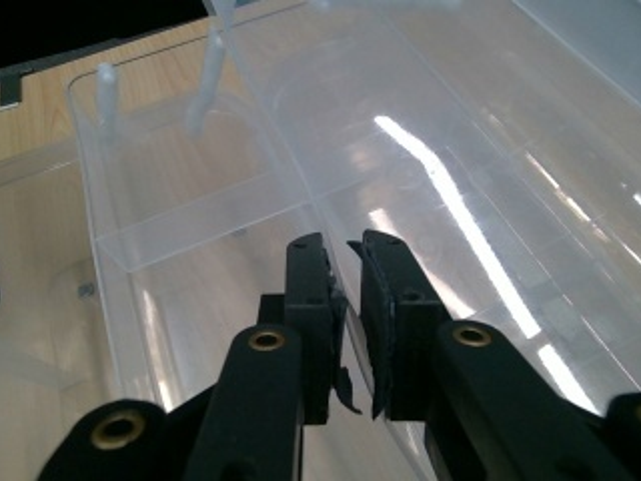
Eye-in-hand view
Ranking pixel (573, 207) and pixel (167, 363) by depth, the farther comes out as pixel (573, 207).
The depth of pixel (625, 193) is 33.3 cm.
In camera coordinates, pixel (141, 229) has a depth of 33.7 cm.
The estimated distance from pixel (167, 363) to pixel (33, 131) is 28.1 cm.
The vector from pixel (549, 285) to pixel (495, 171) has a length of 9.9 cm.
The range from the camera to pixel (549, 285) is 29.7 cm.
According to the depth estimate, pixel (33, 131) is 40.4 cm from the camera.
